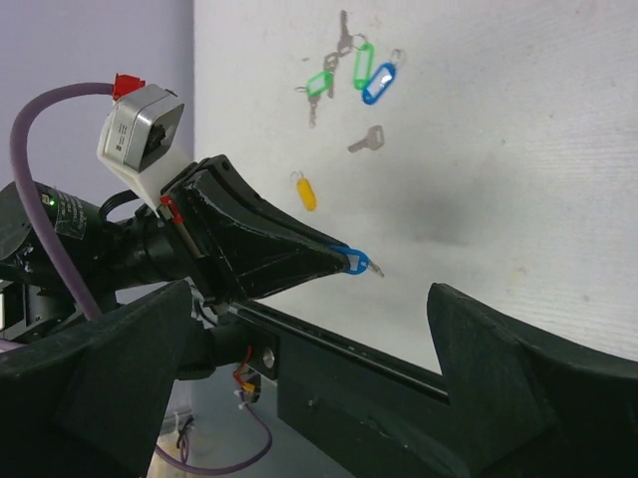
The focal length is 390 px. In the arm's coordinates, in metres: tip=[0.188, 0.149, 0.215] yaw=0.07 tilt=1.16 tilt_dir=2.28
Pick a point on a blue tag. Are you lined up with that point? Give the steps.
Blue tag: at (380, 82)
Going straight down, the gripper lands at: (553, 257)
Offset right in the image ≈ -0.171 m
Offset up in the image ≈ 0.170 m
Image right, in the arm's axes = (cos(yaw), sin(yaw)) = (cos(0.07), sin(0.07)) = (0.998, 0.070)
Image up, in the arm's axes = (-sin(yaw), cos(yaw)) = (-0.070, 0.998)
Move = offset right × image right + offset up × image up = -0.171 × (0.998, 0.070) + 0.170 × (-0.070, 0.998) = (-0.183, 0.158) m
New position = tip + move = (0.188, 0.149) + (-0.183, 0.158) = (0.005, 0.307) m
Distance to move = √((-0.183)² + 0.158²) = 0.242 m
Lined up (within 0.02 m)? 0.242 ≥ 0.02, so no
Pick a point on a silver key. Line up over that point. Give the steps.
Silver key: at (373, 141)
Going straight down, the gripper lands at: (553, 257)
Offset right in the image ≈ -0.180 m
Offset up in the image ≈ 0.110 m
Image right, in the arm's axes = (cos(yaw), sin(yaw)) = (cos(0.07), sin(0.07)) = (0.998, 0.070)
Image up, in the arm's axes = (-sin(yaw), cos(yaw)) = (-0.070, 0.998)
Move = offset right × image right + offset up × image up = -0.180 × (0.998, 0.070) + 0.110 × (-0.070, 0.998) = (-0.187, 0.097) m
New position = tip + move = (0.188, 0.149) + (-0.187, 0.097) = (0.001, 0.246) m
Distance to move = √((-0.187)² + 0.097²) = 0.211 m
Lined up before the move (within 0.02 m)? 0.211 ≥ 0.02, so no
